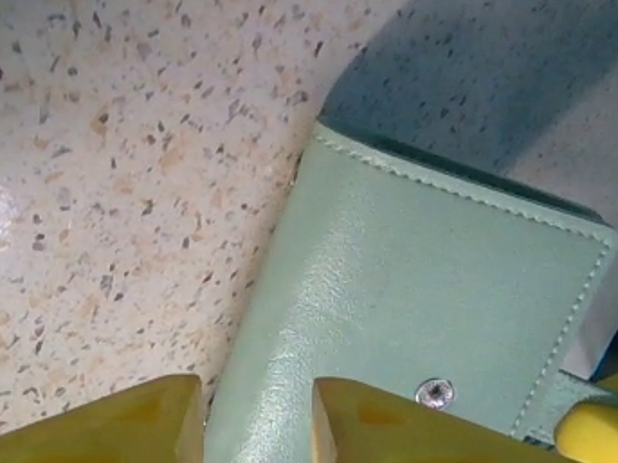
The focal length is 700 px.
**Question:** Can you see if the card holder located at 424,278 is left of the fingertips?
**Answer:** no

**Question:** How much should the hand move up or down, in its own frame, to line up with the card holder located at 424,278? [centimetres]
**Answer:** The gripper should go 2.5 cm down.

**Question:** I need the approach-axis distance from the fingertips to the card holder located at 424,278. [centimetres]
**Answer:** The card holder located at 424,278: 6.3 cm.

